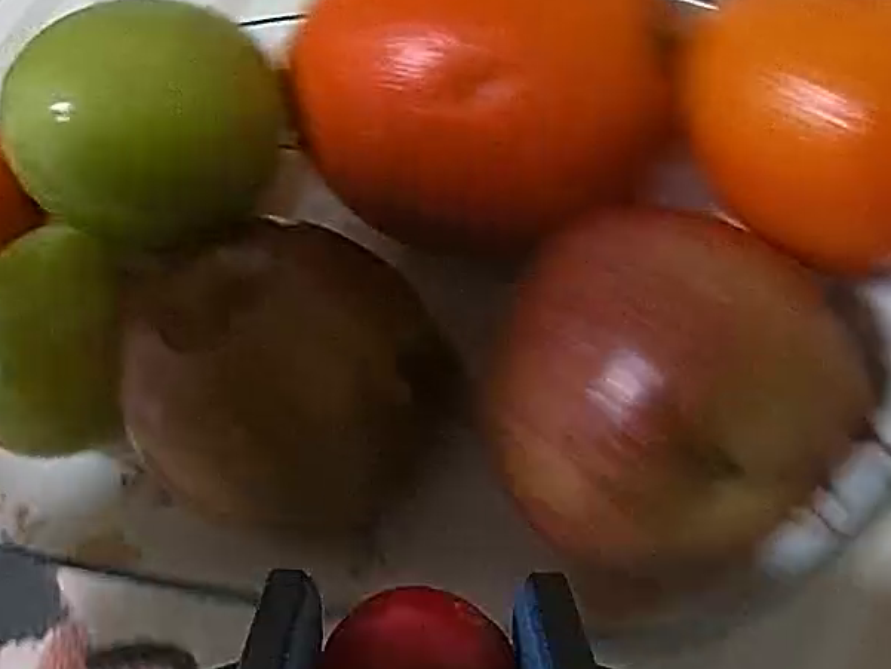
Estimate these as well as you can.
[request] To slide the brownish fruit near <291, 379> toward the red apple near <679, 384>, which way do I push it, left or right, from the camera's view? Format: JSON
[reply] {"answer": "right"}
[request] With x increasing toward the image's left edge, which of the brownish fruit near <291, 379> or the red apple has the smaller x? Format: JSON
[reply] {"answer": "the red apple"}
